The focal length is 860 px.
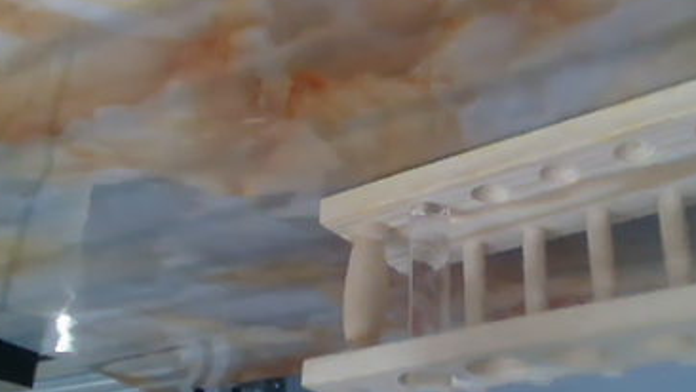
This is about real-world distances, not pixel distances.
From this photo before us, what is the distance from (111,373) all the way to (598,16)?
0.473 m

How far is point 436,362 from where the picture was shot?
294mm

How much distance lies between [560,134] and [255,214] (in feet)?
0.483

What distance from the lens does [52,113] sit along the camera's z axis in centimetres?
32.4

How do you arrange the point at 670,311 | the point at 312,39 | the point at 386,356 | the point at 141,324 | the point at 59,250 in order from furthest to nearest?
the point at 141,324 > the point at 59,250 > the point at 386,356 > the point at 312,39 > the point at 670,311

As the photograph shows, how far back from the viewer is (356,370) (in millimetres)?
314

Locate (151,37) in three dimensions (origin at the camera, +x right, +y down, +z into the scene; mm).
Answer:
(-63, -51, 280)

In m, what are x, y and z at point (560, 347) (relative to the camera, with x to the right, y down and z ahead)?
(0.068, 0.048, 0.271)

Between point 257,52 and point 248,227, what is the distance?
13.2cm

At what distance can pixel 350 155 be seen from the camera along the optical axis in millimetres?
336

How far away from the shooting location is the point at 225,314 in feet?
1.645

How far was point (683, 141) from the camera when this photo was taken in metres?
0.287

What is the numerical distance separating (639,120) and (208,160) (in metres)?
0.167

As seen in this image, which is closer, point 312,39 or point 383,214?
point 312,39

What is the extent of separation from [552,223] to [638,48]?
0.098 m

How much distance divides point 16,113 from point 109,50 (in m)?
0.060

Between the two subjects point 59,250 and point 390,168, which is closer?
point 390,168

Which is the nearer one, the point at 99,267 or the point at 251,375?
the point at 99,267

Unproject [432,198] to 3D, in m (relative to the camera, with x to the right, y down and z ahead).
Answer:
(0.033, 0.001, 0.336)

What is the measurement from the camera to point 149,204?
0.385m

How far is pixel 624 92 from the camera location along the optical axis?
0.287 meters

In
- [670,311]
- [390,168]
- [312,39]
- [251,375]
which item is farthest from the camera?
[251,375]

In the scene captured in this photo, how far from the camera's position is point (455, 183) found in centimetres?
32.5
